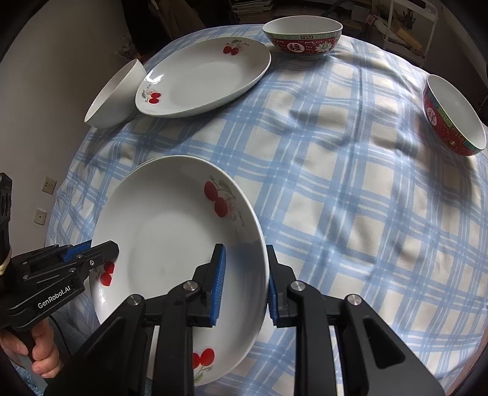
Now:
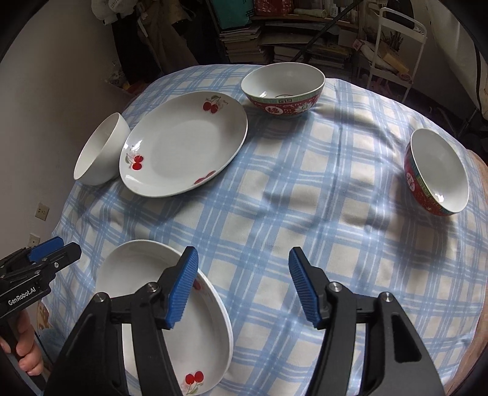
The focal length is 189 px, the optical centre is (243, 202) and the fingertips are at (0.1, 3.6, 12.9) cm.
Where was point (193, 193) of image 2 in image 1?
[214, 114]
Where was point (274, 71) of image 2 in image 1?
[294, 21]
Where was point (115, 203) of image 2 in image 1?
[127, 137]
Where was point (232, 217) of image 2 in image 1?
[257, 130]
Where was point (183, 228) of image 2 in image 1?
[202, 145]
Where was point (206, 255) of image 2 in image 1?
[228, 170]
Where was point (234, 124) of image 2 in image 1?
[256, 60]
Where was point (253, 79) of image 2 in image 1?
[274, 24]
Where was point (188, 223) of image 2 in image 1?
[208, 139]
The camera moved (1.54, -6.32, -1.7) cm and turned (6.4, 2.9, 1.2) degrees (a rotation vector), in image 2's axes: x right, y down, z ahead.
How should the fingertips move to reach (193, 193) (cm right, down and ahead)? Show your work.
Match in image 1: (214, 114)
Lens distortion: too large to triangulate
Depth by eye ≈ 21.0 cm
Right of the camera = (x - centre x) × depth / focal length = (193 - 243) × 21.0 / 189 = -5.6 cm
Down from the camera = (y - centre y) × depth / focal length = (193 - 202) × 21.0 / 189 = -1.0 cm
From the fingertips = (right, down, depth) - fingertips = (-5.6, -1.0, 21.0) - (0.1, 3.6, 12.9) = (-5.7, -4.6, 8.1) cm
Between the fingers? no
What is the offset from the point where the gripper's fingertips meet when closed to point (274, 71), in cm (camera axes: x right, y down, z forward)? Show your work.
Match in image 1: (294, 21)
Lens distortion: too large to triangulate
Depth by eye ≈ 24.0 cm
Right of the camera ≈ 5.0 cm
Down from the camera ≈ -20.4 cm
From the fingertips = (right, down, depth) - fingertips = (5.0, -20.4, 24.0) - (0.1, 3.6, 12.9) = (4.9, -24.0, 11.1) cm
Between the fingers? no
